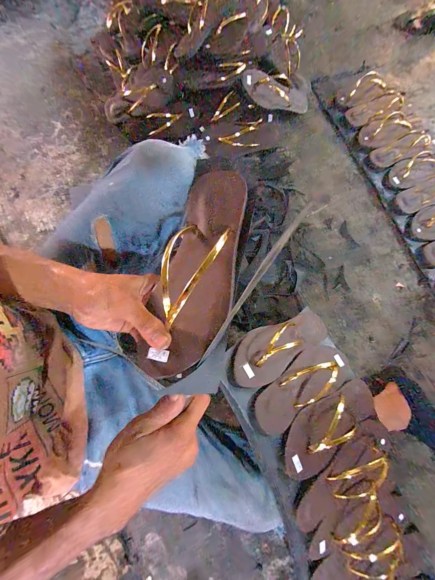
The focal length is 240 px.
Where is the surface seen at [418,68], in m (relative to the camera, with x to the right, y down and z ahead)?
(0.724, -0.798, 0.854)

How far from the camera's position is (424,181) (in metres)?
0.721

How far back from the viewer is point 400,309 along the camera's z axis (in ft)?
2.124

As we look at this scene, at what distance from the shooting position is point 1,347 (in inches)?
8.90

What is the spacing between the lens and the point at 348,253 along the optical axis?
0.687 meters

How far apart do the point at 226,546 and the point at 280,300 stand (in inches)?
22.80

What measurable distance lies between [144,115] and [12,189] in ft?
1.587

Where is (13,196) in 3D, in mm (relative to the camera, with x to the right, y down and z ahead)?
(-641, -293, 746)

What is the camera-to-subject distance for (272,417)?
41.6 cm

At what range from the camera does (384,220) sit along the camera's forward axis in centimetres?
70.6

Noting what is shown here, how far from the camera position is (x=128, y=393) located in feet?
1.342

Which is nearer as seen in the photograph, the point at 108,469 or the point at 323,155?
the point at 108,469

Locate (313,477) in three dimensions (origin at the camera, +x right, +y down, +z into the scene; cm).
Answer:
(16.1, 31.5, 39.7)

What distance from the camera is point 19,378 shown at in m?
0.246

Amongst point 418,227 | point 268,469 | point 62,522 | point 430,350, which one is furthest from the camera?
point 418,227

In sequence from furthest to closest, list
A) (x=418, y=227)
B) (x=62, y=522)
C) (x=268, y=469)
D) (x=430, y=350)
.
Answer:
(x=418, y=227) > (x=430, y=350) > (x=268, y=469) > (x=62, y=522)

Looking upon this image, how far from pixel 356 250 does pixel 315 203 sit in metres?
0.184

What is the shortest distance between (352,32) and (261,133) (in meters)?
0.568

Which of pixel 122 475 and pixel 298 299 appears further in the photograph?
pixel 298 299

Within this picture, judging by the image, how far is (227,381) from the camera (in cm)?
43.4

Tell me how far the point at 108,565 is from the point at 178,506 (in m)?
0.330

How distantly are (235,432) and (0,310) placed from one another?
37.4 cm

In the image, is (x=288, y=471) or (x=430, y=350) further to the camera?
(x=430, y=350)
